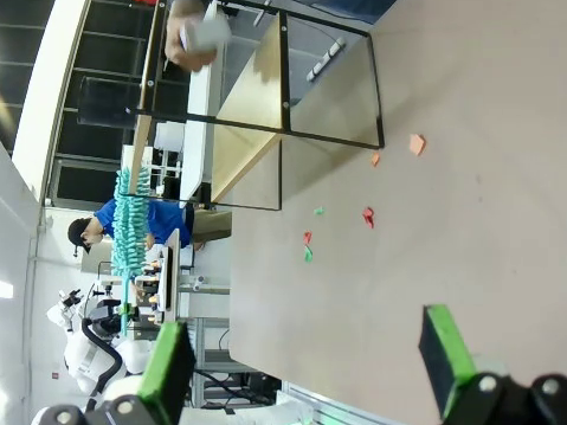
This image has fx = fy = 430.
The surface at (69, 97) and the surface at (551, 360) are 5.7 m apart.
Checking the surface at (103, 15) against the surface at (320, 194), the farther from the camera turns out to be the surface at (103, 15).
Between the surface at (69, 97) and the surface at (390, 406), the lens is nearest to the surface at (390, 406).
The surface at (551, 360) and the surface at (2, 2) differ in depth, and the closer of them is the surface at (551, 360).
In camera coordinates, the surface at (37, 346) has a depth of 4.4 m.
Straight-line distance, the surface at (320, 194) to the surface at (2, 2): 6.1 m.
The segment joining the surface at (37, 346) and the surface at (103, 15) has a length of 4.4 m.
